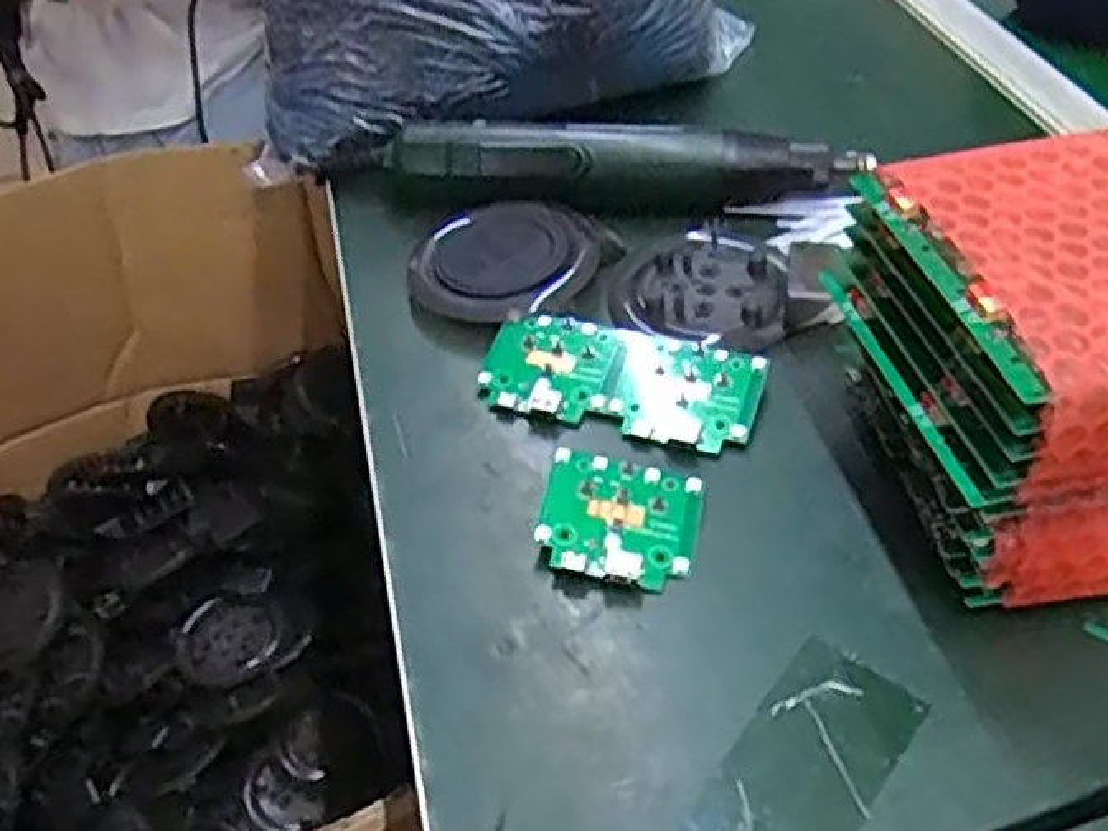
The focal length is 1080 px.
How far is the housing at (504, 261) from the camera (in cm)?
51.6
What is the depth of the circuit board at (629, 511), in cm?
40.0
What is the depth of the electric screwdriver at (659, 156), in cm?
54.2
